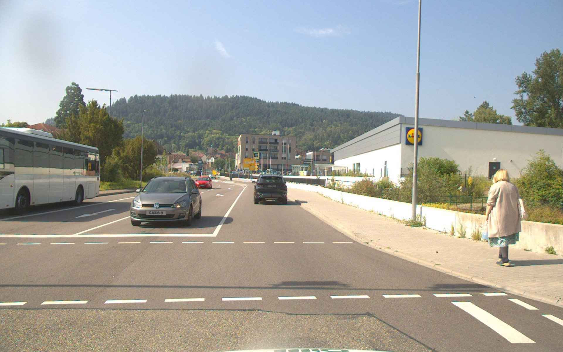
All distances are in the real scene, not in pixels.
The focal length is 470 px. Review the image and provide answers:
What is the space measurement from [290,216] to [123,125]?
105ft

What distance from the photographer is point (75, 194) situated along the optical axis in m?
22.9

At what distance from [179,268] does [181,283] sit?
110 cm

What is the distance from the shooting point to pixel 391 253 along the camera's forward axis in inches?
378

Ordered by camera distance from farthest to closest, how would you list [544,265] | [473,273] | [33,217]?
[33,217] > [544,265] > [473,273]

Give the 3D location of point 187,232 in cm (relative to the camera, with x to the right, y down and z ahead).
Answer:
(-266, 152, 1278)

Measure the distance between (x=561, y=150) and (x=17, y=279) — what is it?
2424 inches

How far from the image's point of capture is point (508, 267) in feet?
26.0

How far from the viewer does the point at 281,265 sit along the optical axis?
26.7ft

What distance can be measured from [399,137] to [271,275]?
50.7 m

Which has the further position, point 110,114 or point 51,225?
point 110,114

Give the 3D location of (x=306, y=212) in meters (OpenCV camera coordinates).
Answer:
(0.89, 1.63, 20.47)

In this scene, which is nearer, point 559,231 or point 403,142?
point 559,231

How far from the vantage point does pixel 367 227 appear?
1352cm

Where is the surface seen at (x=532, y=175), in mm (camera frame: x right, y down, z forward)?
(16382, 133, 31460)

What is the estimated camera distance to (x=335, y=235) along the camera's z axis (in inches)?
488

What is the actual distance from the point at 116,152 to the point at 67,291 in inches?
1744

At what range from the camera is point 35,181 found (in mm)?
18587

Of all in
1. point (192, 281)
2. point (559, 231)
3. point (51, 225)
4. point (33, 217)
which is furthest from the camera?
point (33, 217)

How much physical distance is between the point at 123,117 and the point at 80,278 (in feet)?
139

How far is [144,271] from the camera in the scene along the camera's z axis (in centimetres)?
758

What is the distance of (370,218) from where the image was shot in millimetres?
16520

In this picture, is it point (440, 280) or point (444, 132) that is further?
point (444, 132)
